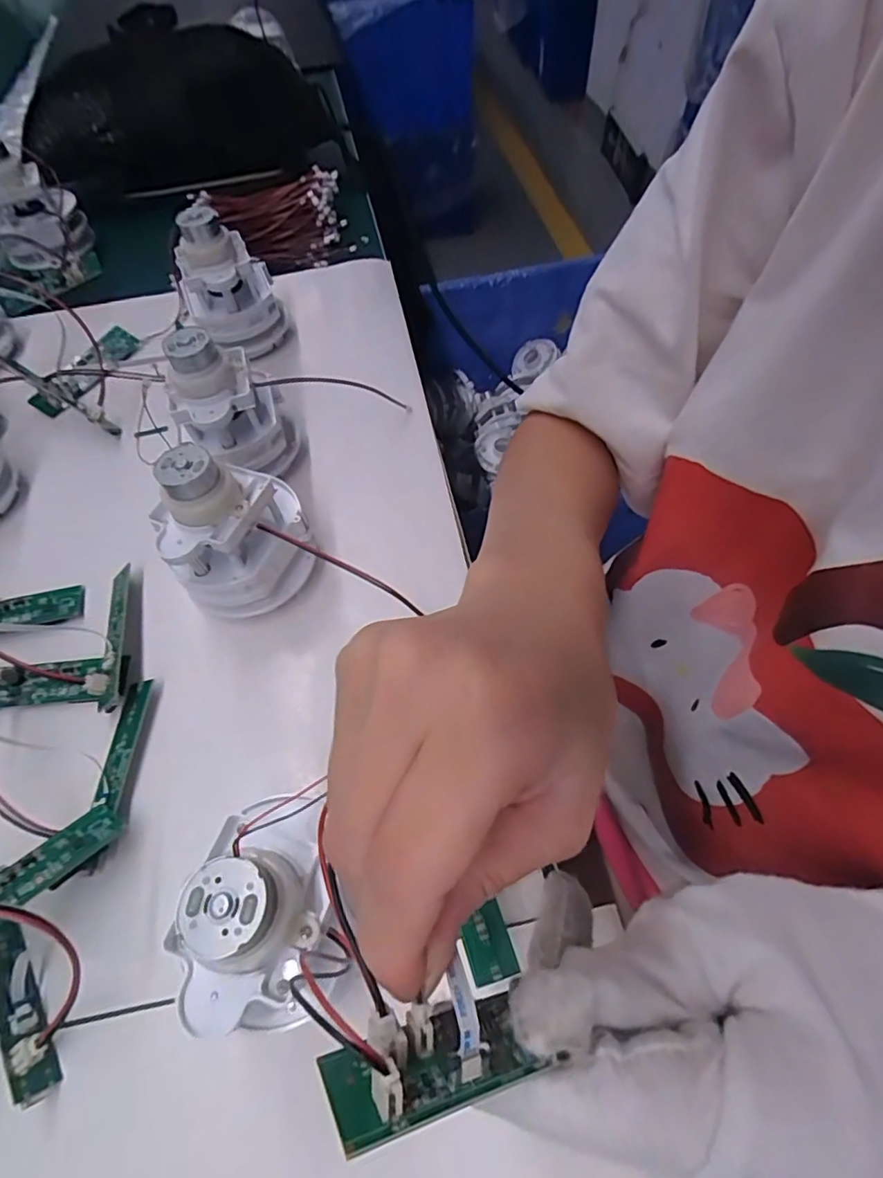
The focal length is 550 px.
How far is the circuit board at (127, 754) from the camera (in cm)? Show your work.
Endpoints: (149, 679), (108, 810)
True size ≈ 6.3 cm
Apparent size = √((149 − 108)² + (810 − 679)²) = 137 px
Distance = focal length × true size ÷ apparent size = 550 × 6.3 ÷ 137 = 25.3 cm
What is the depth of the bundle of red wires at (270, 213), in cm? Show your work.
Endpoints: (197, 204), (336, 172)
True size ≈ 12.0 cm
Apparent size = √((336 − 197)² + (204 − 172)²) = 143 px
Distance = focal length × true size ÷ apparent size = 550 × 12.0 ÷ 143 = 46.2 cm
